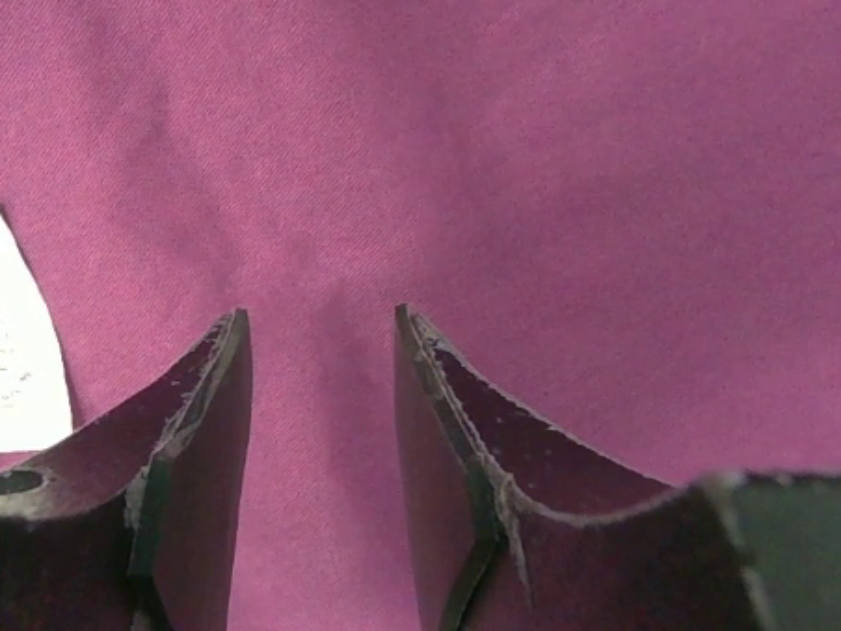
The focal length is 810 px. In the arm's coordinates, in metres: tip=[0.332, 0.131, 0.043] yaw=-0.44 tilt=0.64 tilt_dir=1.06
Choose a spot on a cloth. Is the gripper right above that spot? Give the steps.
Cloth: at (626, 73)
Going straight down, the gripper lands at: (313, 276)
Error right in the image: about 0.067 m
Error up in the image: about 0.045 m
Image right, in the arm's axes = (cos(yaw), sin(yaw)) = (cos(-0.44), sin(-0.44)) = (0.905, -0.426)
Image up, in the arm's axes = (-sin(yaw), cos(yaw)) = (0.426, 0.905)
Move = error right * image right + error up * image up = 0.067 * (0.905, -0.426) + 0.045 * (0.426, 0.905) = (0.080, 0.012) m
New position = tip + move = (0.332, 0.131) + (0.080, 0.012) = (0.412, 0.143) m
Length of the move = sqrt(0.080^2 + 0.012^2) = 0.081 m
Lined up (within 0.02 m)? 0.081 >= 0.02, so no
